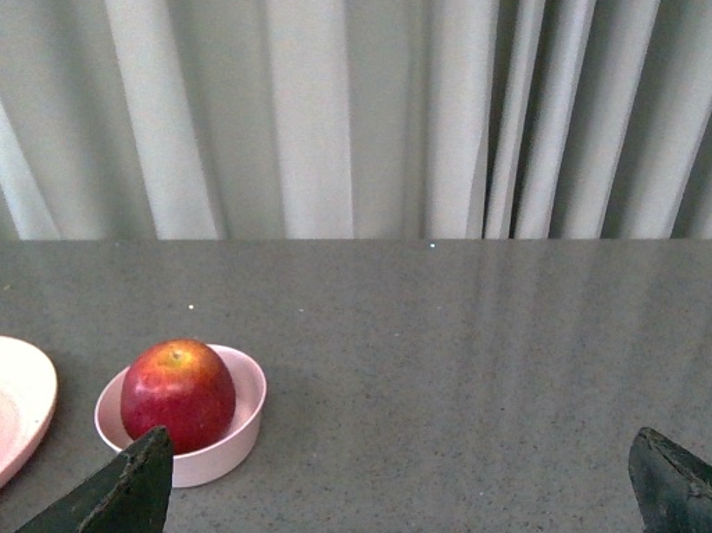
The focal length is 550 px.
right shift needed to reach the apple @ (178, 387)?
No
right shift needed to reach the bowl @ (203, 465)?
No
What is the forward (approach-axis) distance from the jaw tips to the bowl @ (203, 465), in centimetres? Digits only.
19.3
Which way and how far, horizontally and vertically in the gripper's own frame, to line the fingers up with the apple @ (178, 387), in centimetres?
left by 12.6 and down by 15.2
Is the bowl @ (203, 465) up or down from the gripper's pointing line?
down
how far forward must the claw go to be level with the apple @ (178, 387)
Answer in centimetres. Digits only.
21.6
